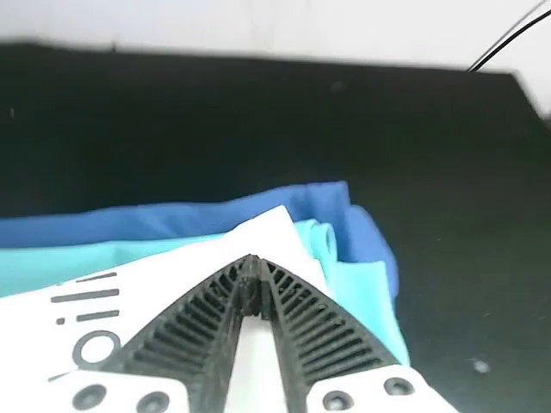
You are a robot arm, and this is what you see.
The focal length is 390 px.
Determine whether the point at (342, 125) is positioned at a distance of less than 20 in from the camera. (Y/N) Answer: Y.
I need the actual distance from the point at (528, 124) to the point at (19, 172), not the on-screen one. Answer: The segment joining the point at (528, 124) and the point at (19, 172) has a length of 15.8 in.
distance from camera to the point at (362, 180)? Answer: By my estimate, the point at (362, 180) is 10.9 in from the camera.
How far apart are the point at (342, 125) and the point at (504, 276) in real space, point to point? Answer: The point at (504, 276) lies at a distance from the point at (342, 125) of about 6.1 in.
